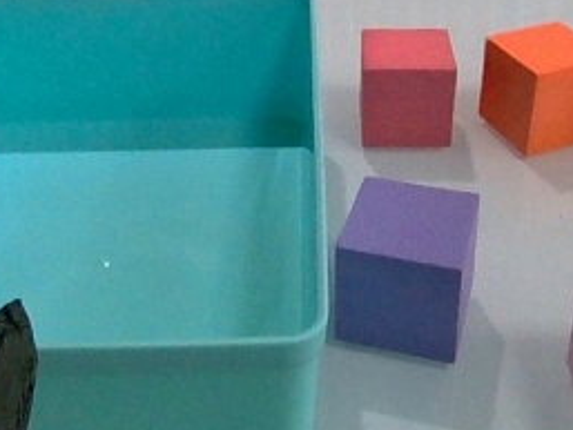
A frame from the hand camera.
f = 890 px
So how far away from us is pixel [406, 177] in this picture, in centimeters? Digits only.
55.9
Which sits closer to the camera, pixel [509, 186] or pixel [509, 295], in this frame?
pixel [509, 295]
Can you tell how far pixel [266, 7] is from the camera, in centimeters? Digits only.
56.2
